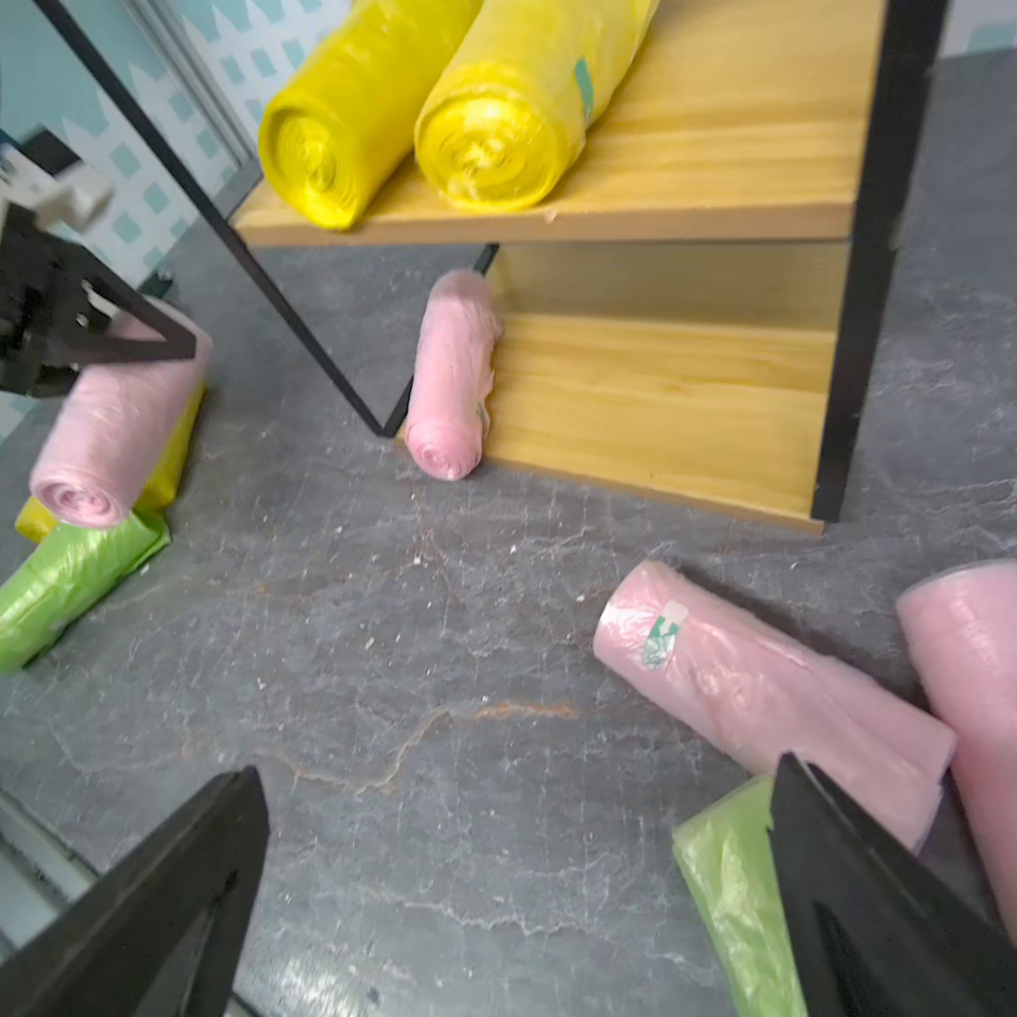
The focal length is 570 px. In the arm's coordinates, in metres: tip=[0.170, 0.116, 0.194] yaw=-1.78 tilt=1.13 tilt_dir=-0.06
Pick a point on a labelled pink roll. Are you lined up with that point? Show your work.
Labelled pink roll: at (764, 696)
Spot straight below the gripper: (648, 897)
Gap right in the image ~ 0.059 m
Gap up in the image ~ 0.056 m
Image right, in the arm's axes = (cos(yaw), sin(yaw)) = (cos(-1.78), sin(-1.78)) = (-0.208, -0.978)
Image up, in the arm's axes = (-sin(yaw), cos(yaw)) = (0.978, -0.208)
Move = gap right * image right + gap up * image up = 0.059 * (-0.208, -0.978) + 0.056 * (0.978, -0.208) = (0.042, -0.069) m
New position = tip + move = (0.170, 0.116) + (0.042, -0.069) = (0.212, 0.047) m
Distance to move = sqrt(0.042**2 + (-0.069)**2) = 0.081 m
Lined up (within 0.02 m)? 0.081 >= 0.02, so no
